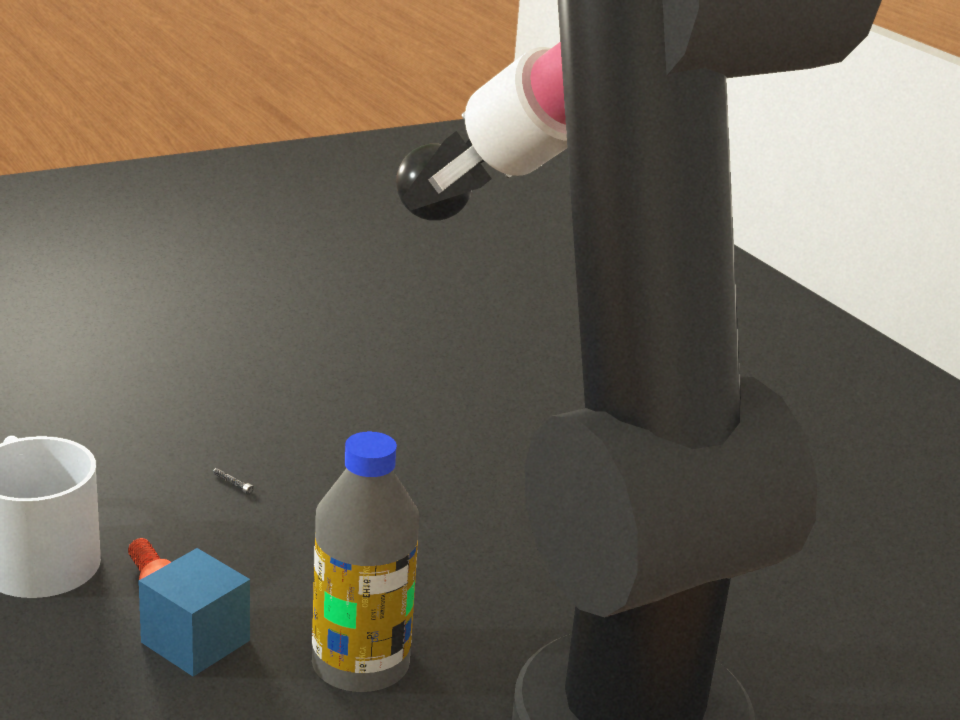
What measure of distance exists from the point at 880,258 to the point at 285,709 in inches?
30.64

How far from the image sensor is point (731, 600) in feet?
3.440

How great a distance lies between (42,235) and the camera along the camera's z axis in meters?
1.500

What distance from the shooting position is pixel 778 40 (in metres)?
0.749

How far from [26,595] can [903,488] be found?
669 mm

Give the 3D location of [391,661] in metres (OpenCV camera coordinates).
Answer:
(-0.055, 0.187, 0.934)

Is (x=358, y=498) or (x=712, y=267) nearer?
(x=712, y=267)

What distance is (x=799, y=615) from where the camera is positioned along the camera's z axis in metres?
1.039

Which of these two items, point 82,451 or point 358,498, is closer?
point 358,498

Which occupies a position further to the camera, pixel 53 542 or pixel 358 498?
pixel 53 542

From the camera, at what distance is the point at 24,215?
1.540 meters

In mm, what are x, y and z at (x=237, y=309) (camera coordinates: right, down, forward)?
(-223, -46, 1388)

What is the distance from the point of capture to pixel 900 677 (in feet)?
3.241

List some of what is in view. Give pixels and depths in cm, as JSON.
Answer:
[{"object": "block", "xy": [194, 611], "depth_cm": 91.6}, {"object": "bolt", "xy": [234, 481], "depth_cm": 112.5}]

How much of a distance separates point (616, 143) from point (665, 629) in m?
0.266

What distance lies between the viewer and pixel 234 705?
91.7 centimetres

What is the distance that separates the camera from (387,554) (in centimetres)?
89.1

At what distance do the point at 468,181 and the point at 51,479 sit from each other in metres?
0.365
